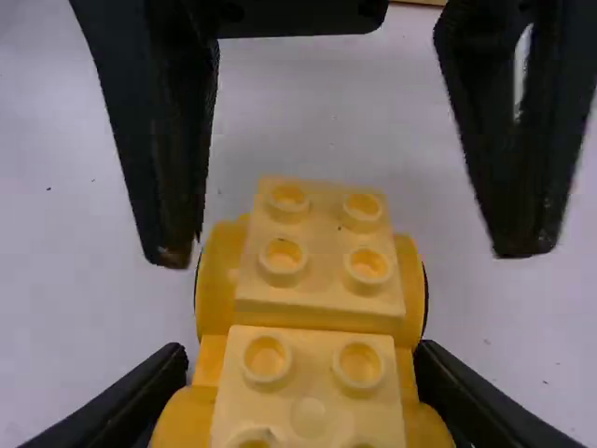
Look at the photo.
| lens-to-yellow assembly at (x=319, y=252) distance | 7 cm. |
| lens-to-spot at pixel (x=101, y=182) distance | 15 cm. |
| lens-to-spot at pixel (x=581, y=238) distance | 14 cm. |
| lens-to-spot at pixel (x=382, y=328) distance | 7 cm. |
